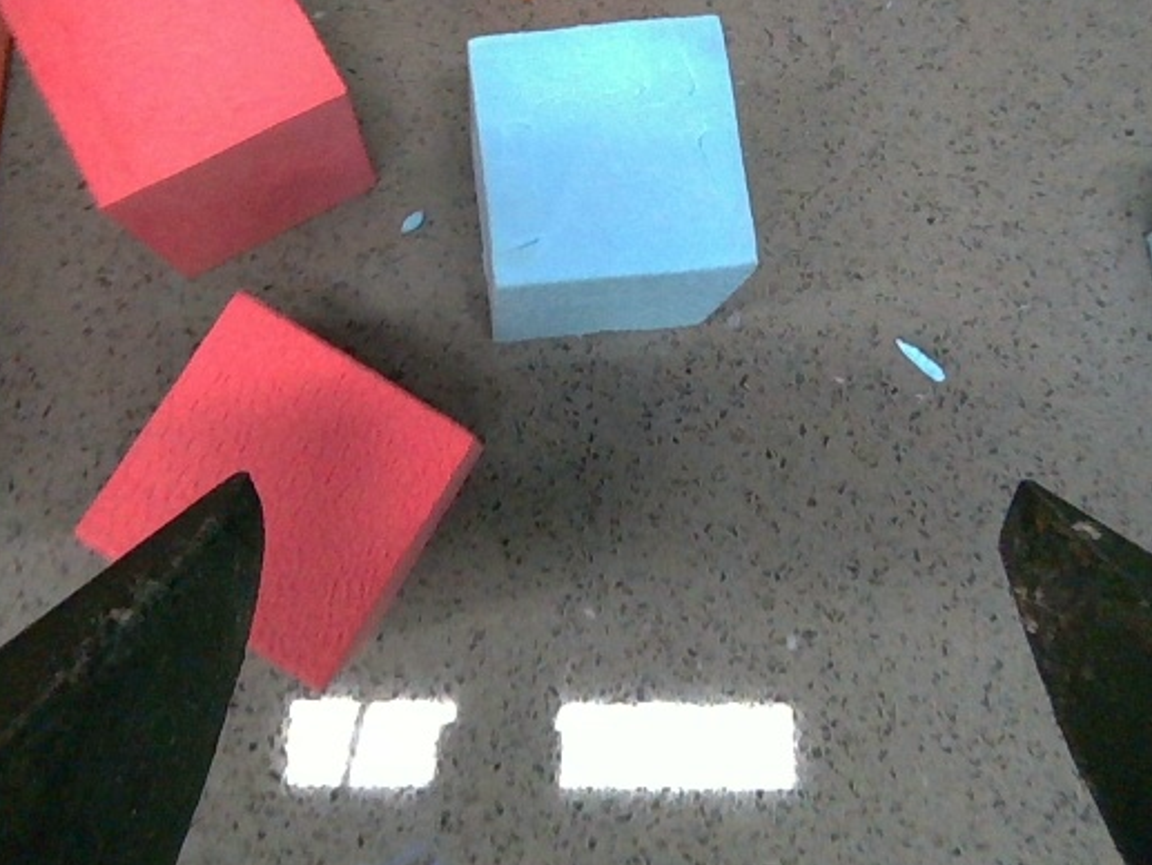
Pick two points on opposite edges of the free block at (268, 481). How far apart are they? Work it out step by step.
True size ~ 5.9 cm
Edge pixels: (156, 411), (407, 570)
Size in pixels = sqrt((407 - 156)**2 + (570 - 411)**2) = 297 px
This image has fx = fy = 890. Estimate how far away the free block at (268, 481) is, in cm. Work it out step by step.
Depth = focal length * true size / size in pixels = 890 * 5.9 / 297 = 17.7 cm
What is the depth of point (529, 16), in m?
0.264
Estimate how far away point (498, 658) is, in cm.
22.9
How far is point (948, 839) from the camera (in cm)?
22.9
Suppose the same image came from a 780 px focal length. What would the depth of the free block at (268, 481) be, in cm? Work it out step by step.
Depth = focal length * true size / size in pixels = 780 * 5.9 / 297 = 15.5 cm
